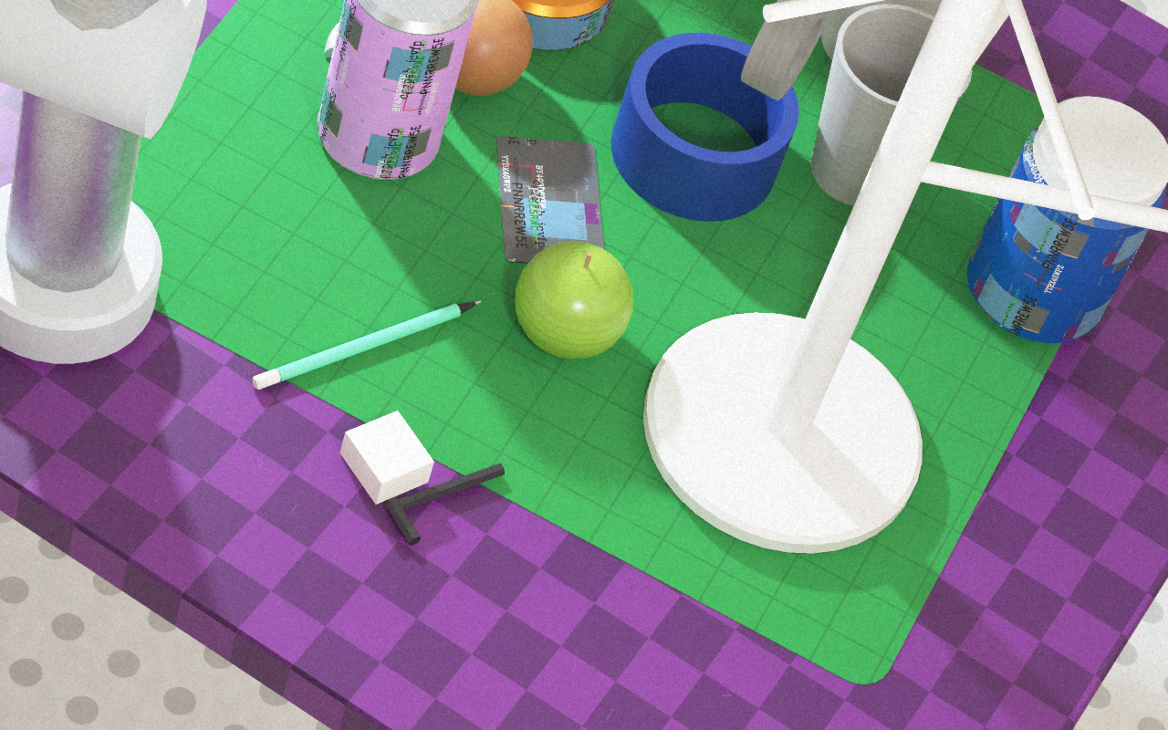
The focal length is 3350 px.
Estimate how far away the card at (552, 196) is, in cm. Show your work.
Actual size ~ 5.4 cm
Edges: (501, 200), (598, 193)
Size in pixels = sqrt((598 - 501)**2 + (200 - 193)**2) = 97 px
Distance from the camera = focal length * actual size / size in pixels = 3350 * 5.4 / 97 = 186.5 cm
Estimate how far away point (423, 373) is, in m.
1.694
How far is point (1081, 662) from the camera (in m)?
1.672
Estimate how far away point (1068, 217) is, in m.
1.710
